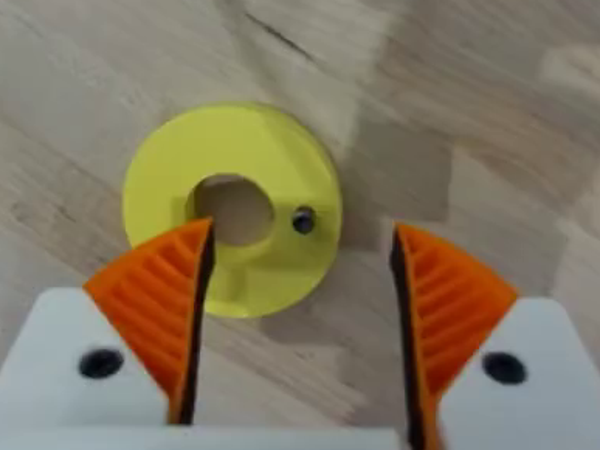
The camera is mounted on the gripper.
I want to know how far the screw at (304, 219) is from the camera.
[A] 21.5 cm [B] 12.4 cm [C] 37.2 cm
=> A
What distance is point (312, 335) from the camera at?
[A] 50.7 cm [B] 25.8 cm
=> B
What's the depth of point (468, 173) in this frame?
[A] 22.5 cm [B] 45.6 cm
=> A
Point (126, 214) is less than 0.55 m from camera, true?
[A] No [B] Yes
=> B
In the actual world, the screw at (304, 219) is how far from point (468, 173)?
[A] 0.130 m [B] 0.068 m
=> B
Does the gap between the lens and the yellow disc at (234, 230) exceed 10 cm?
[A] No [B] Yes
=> B
